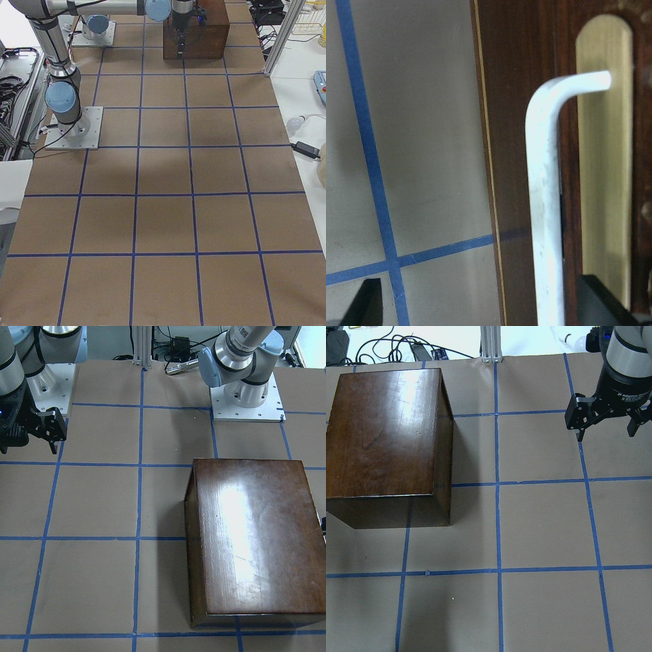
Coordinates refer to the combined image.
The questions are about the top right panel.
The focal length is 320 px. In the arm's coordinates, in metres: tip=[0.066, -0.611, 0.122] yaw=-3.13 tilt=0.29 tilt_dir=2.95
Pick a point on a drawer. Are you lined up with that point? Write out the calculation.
Drawer: pixel (644, 139)
Where the gripper would land: (426, 210)
Gap right in the image ≈ 0.048 m
Gap up in the image ≈ 0.073 m
Image right, in the arm's axes = (cos(yaw), sin(yaw)) = (cos(-3.13), sin(-3.13)) = (-1.000, -0.012)
Image up, in the arm's axes = (-sin(yaw), cos(yaw)) = (0.012, -1.000)
Move = gap right × image right + gap up × image up = 0.048 × (-1.000, -0.012) + 0.073 × (0.012, -1.000) = (-0.047, -0.074) m
Goal = tip + move = (0.066, -0.611) + (-0.047, -0.074) = (0.019, -0.685) m
Distance to move = √((-0.047)² + (-0.074)²) = 0.088 m
Lined up (within 0.02 m)? 0.088 ≥ 0.02, so no
